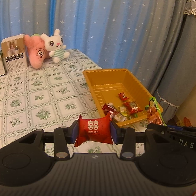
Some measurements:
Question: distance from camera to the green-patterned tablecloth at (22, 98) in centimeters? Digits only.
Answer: 36.8

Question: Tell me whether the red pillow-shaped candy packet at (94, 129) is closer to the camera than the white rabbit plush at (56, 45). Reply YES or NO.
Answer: YES

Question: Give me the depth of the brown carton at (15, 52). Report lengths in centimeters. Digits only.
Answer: 43.8

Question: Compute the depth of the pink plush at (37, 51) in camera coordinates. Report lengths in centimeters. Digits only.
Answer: 51.5

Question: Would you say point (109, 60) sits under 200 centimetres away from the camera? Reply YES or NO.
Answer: YES

